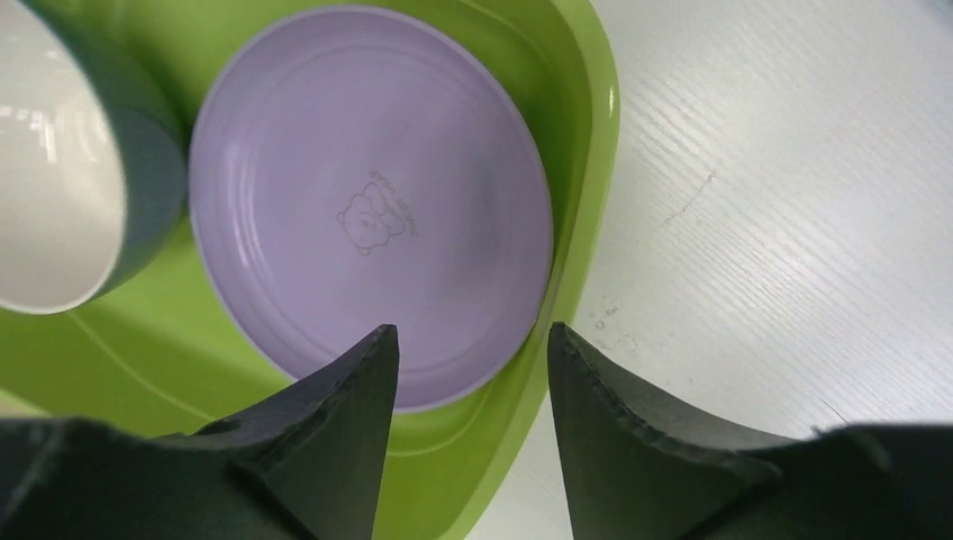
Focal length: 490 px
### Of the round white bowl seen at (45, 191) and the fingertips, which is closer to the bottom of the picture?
The fingertips

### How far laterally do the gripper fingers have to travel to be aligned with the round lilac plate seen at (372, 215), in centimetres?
Left by 5.5 centimetres

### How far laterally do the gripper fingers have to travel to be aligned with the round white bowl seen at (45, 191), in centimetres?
Left by 26.0 centimetres

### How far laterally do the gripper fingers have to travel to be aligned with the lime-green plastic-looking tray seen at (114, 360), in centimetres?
Left by 23.3 centimetres

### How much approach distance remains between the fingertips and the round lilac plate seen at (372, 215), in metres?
0.108 metres

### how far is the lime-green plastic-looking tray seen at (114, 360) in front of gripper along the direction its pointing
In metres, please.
0.073 metres

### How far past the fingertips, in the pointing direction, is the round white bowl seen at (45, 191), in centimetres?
14.2 centimetres

